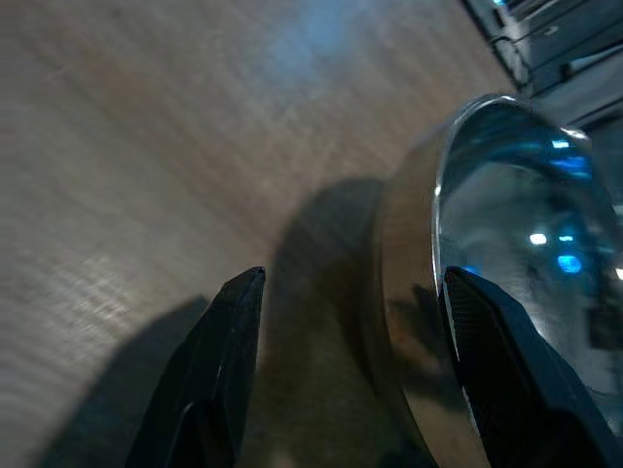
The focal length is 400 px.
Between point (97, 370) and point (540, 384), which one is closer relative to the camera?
point (540, 384)

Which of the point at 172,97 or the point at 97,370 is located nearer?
the point at 97,370

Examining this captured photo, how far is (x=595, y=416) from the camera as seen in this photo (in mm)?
61

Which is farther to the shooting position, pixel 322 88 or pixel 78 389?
pixel 322 88

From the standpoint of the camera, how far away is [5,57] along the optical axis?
4.31 inches

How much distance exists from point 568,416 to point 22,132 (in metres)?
0.140

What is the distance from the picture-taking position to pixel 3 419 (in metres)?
0.087

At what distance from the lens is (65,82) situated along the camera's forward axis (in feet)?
0.390

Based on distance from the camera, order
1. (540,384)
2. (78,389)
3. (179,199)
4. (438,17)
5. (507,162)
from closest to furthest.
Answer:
(540,384) < (78,389) < (179,199) < (507,162) < (438,17)

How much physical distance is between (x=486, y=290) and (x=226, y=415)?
0.062 m

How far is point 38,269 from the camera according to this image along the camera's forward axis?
9.9 centimetres

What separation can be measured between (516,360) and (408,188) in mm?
61

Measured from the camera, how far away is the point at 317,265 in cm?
16.5

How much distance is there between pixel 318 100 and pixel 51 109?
124 mm

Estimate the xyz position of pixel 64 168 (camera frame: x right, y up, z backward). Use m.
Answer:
(-0.070, 0.018, -0.110)

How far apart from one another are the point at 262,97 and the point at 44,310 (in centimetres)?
12.0

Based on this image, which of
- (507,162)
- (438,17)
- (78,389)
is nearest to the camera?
(78,389)

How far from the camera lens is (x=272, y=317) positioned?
5.59 inches

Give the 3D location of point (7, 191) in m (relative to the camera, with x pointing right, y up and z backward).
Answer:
(-0.078, 0.010, -0.099)

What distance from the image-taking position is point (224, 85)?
0.162 meters

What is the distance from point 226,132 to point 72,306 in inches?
3.33

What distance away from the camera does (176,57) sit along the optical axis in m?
0.150

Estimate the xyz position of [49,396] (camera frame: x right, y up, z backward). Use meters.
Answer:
(-0.063, -0.039, -0.093)
